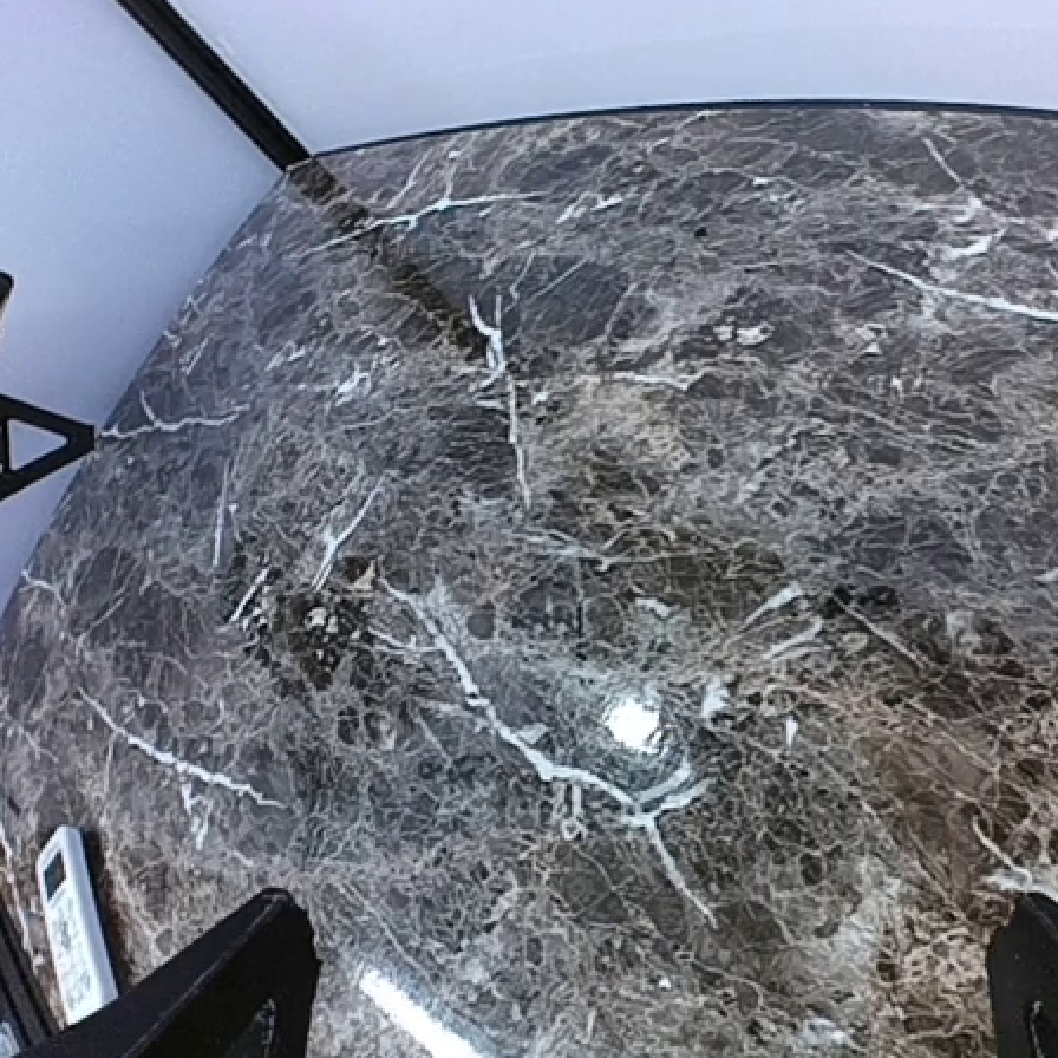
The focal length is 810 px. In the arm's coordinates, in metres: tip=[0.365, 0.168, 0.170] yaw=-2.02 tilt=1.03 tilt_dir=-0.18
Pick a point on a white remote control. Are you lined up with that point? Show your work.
White remote control: pixel (86, 976)
Going straight down, the gripper lands at: (868, 950)
Offset right in the picture ≈ -0.408 m
Offset up in the picture ≈ -0.048 m
Picture right, in the arm's axes = (cos(yaw), sin(yaw)) = (cos(-2.02), sin(-2.02)) = (-0.434, -0.901)
Picture up, in the arm's axes = (-sin(yaw), cos(yaw)) = (0.901, -0.434)
Move = offset right * picture right + offset up * picture up = -0.408 * (-0.434, -0.901) + (-0.048) * (0.901, -0.434) = (0.134, 0.388) m
New position = tip + move = (0.365, 0.168) + (0.134, 0.388) = (0.499, 0.556) m
Length of the move = sqrt(0.134^2 + 0.388^2) = 0.410 m
Lined up (within 0.02 m)? 0.410 >= 0.02, so no
